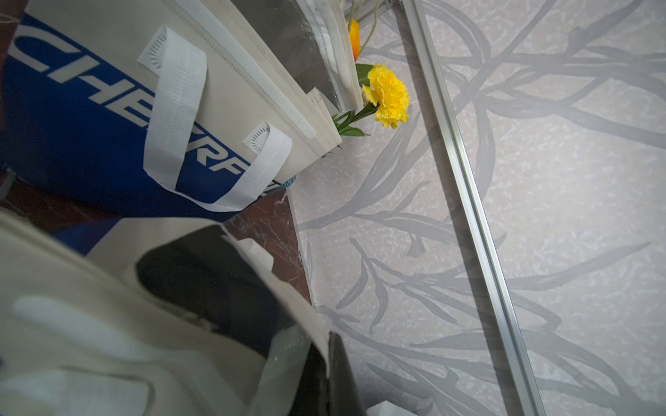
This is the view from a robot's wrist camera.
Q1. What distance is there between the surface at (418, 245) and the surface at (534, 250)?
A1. 0.192 m

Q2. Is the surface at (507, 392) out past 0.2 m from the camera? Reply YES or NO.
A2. YES

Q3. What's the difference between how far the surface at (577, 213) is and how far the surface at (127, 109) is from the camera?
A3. 0.224 m

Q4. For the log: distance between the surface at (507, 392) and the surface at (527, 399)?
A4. 0.046 m

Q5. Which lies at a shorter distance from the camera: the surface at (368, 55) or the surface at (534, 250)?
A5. the surface at (534, 250)

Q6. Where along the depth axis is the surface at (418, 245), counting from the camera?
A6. 0.504 m

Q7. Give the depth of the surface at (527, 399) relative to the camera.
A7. 0.394 m

